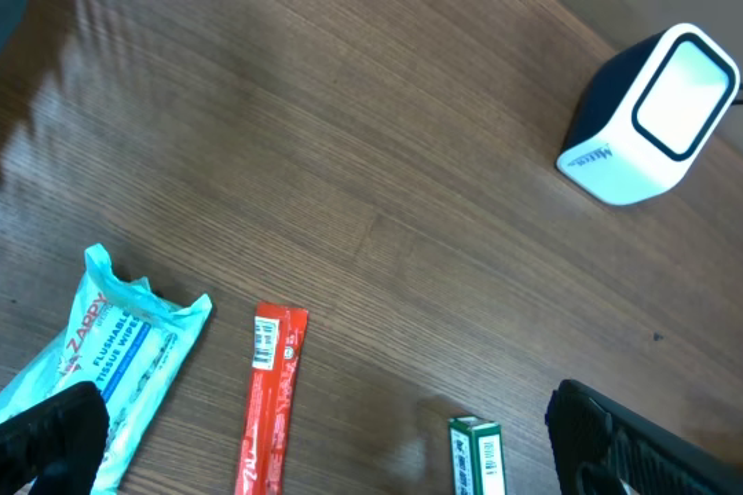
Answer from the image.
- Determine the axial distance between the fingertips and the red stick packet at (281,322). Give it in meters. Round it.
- 0.17 meters.
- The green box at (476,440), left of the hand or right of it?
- Right.
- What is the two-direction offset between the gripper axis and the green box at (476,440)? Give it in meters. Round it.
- Right by 0.10 meters and down by 0.18 meters.
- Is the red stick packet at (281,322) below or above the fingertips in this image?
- Above.
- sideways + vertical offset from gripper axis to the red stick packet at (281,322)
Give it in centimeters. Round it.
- Left by 3 centimeters and down by 10 centimeters.
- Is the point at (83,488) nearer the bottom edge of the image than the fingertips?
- Yes.
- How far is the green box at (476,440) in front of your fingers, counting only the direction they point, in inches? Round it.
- 6 inches.
